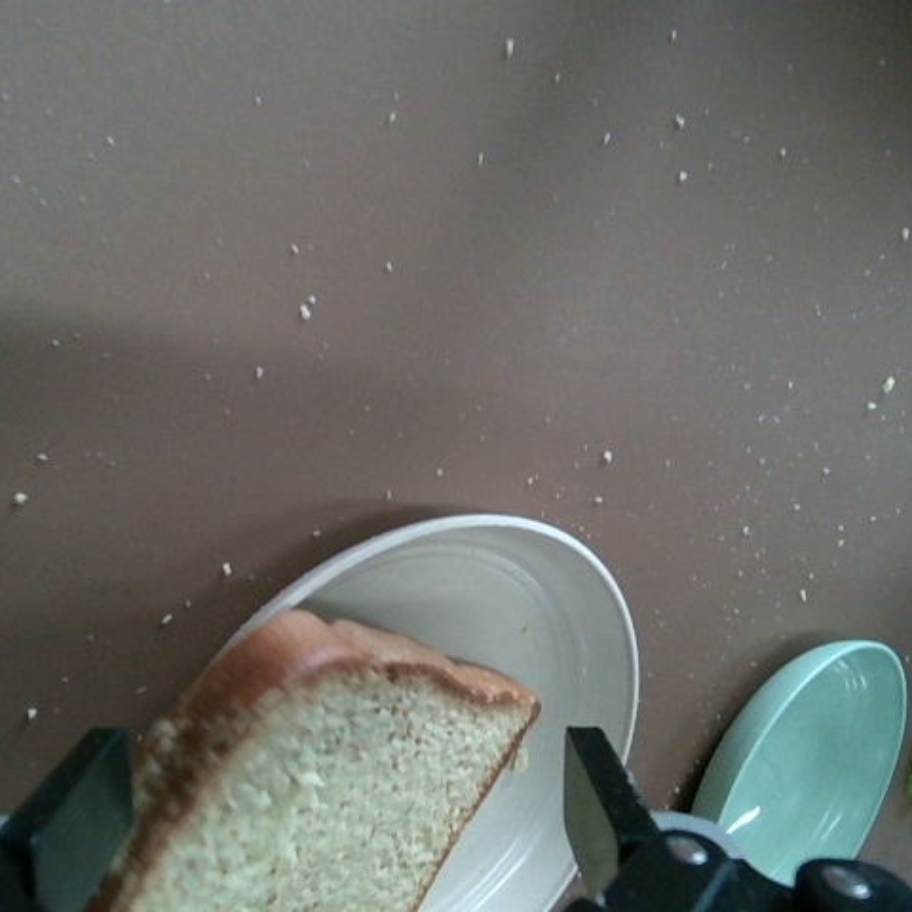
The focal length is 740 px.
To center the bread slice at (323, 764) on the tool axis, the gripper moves 0.9 cm left and 1.9 cm down.
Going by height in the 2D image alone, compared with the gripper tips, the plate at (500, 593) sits higher.
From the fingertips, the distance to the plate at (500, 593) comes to 11.5 cm.
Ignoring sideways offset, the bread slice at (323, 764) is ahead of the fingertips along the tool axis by 2.6 cm.
